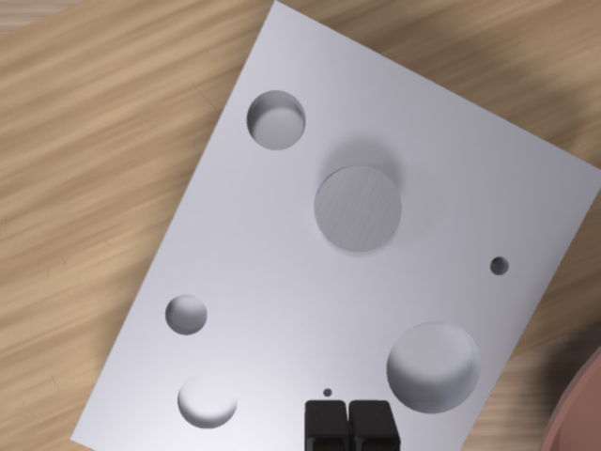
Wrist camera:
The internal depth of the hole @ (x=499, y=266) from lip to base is 1.6 cm.
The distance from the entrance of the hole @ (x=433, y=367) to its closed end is 1.1 cm.
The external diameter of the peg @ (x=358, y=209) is 3.6 cm.
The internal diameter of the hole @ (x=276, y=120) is 2.5 cm.
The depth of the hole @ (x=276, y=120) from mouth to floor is 1.8 cm.
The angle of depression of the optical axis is 83°.
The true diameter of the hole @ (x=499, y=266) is 0.9 cm.
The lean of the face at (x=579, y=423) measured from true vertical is 90°.
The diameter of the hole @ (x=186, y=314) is 1.8 cm.
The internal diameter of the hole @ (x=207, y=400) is 2.7 cm.
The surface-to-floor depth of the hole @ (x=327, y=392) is 0.3 cm.
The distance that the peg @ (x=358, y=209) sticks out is 1.1 cm.
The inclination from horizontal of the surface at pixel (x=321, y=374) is 0°.
